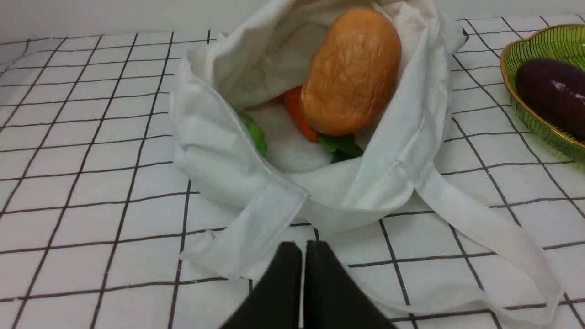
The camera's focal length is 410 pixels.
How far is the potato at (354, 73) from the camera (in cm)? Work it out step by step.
Real size ~ 6.3 cm
Edge pixels: (314, 57), (394, 90)
Apparent size = sqrt((394 - 314)**2 + (90 - 57)**2) = 87 px
Distance from the camera = focal length * real size / apparent size = 410 * 6.3 / 87 = 29.7 cm
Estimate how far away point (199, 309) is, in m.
0.26
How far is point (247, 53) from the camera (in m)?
0.28
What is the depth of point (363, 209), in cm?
26.4
